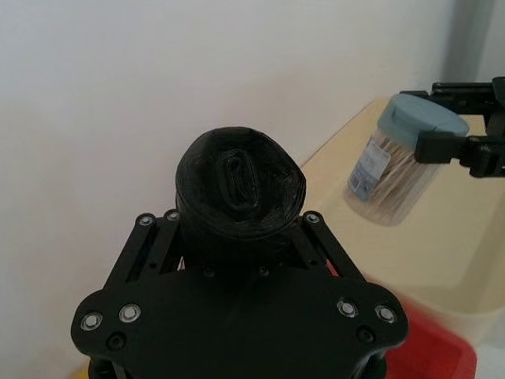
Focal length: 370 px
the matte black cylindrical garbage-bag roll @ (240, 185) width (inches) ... 2
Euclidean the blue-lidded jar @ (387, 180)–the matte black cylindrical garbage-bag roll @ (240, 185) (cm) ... 15
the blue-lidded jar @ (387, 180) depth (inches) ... 10
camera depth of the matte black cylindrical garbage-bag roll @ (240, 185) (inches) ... 5
